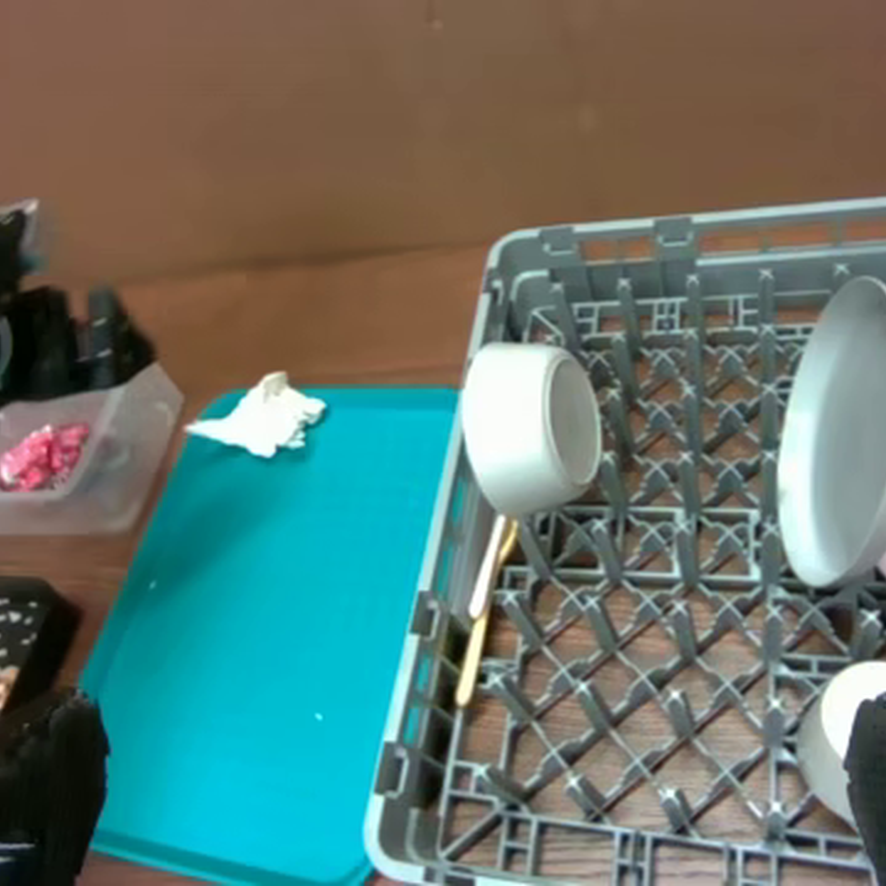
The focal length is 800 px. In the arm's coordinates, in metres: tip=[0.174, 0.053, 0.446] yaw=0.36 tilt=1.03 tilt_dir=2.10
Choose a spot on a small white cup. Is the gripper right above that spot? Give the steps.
Small white cup: at (527, 402)
Where the gripper would land: below the image
Gap right in the image: about -0.049 m
Gap up in the image: about 0.256 m
Image right, in the arm's axes = (cos(yaw), sin(yaw)) = (cos(0.36), sin(0.36)) = (0.936, 0.352)
Image up, in the arm's axes = (-sin(yaw), cos(yaw)) = (-0.352, 0.936)
Move = gap right * image right + gap up * image up = -0.049 * (0.936, 0.352) + 0.256 * (-0.352, 0.936) = (-0.136, 0.222) m
Target = tip + move = (0.174, 0.053) + (-0.136, 0.222) = (0.038, 0.275) m
Length of the move = sqrt((-0.136)^2 + 0.222^2) = 0.260 m
Lined up (within 0.02 m)? 0.260 >= 0.02, so no
